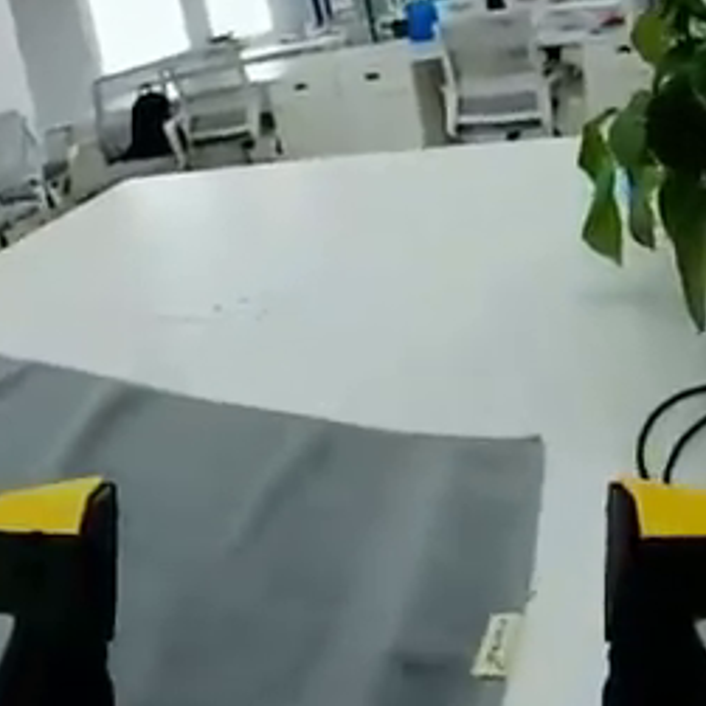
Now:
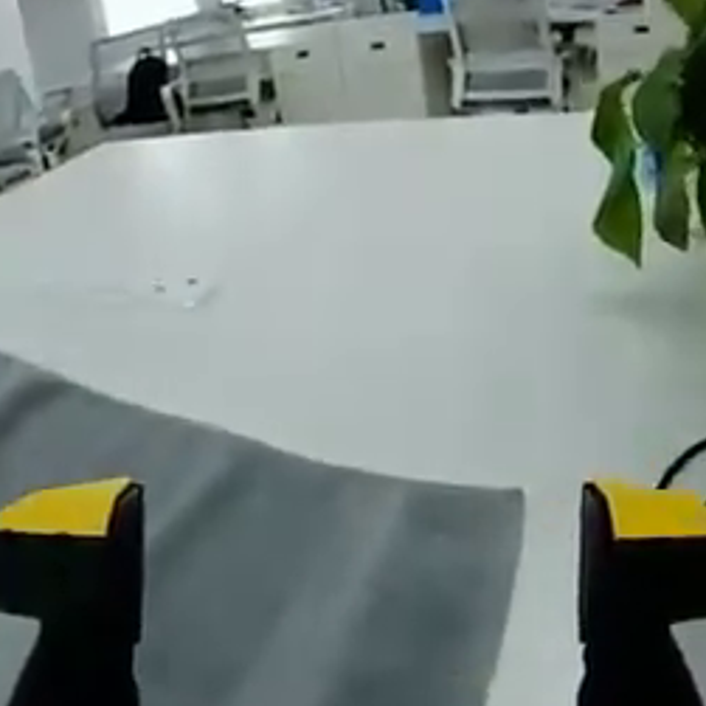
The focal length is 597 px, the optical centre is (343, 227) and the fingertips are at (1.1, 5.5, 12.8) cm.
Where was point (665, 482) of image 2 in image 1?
[647, 430]
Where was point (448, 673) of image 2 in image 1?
[500, 569]
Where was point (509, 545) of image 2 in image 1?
[535, 474]
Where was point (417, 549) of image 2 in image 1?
[467, 486]
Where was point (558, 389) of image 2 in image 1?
[559, 362]
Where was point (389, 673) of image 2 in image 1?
[457, 573]
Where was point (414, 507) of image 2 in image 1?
[461, 456]
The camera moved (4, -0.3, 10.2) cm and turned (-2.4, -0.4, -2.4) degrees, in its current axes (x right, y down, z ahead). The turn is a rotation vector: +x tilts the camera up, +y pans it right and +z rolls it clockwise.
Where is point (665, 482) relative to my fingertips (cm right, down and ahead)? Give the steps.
In image 1: (647, 430)
Lens distortion: too large to triangulate
Estimated depth ≈ 25.7 cm
Right of the camera ≈ 16.8 cm
Down from the camera ≈ 13.3 cm
From the fingertips = (right, down, depth) − fingertips = (16.8, 13.3, 25.7) − (1.1, 5.5, 12.8) = (15.7, 7.8, 12.9) cm
If I closed now, would that point be between the fingertips? no
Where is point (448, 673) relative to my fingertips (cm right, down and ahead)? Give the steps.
In image 1: (500, 569)
Lens distortion: too large to triangulate
Estimated depth ≈ 19.2 cm
Right of the camera ≈ 4.3 cm
Down from the camera ≈ 18.5 cm
From the fingertips = (right, down, depth) − fingertips = (4.3, 18.5, 19.2) − (1.1, 5.5, 12.8) = (3.2, 13.0, 6.4) cm
If I closed now, would that point be between the fingertips? no
